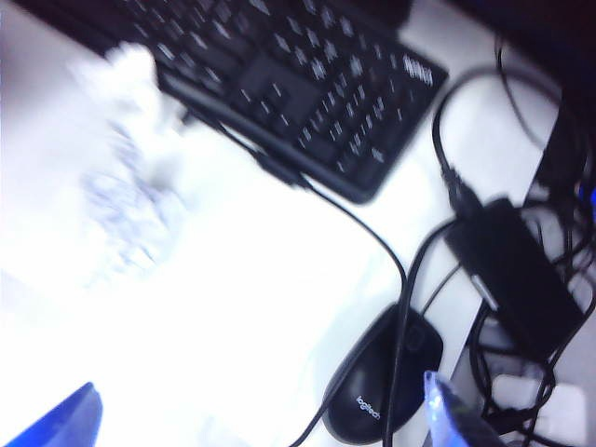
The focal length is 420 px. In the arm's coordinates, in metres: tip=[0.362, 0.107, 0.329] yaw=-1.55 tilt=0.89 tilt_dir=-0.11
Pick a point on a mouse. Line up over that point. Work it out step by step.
Mouse: pixel (383, 376)
Spot straight below the gripper: (245, 370)
Error right in the picture ≈ 0.095 m
Error up in the picture ≈ -0.002 m
Picture right, in the arm's axes = (cos(yaw), sin(yaw)) = (cos(-1.55), sin(-1.55)) = (0.021, -1.000)
Picture up, in the arm's axes = (-sin(yaw), cos(yaw)) = (1.000, 0.021)
Move = error right × picture right + error up × picture up = 0.095 × (0.021, -1.000) + (-0.002) × (1.000, 0.021) = (0.000, -0.095) m
New position = tip + move = (0.362, 0.107) + (0.000, -0.095) = (0.362, 0.012) m
Distance to move = √(0.000² + (-0.095)²) = 0.095 m
Lined up before moving (within 0.02 m)? 0.095 ≥ 0.02, so no
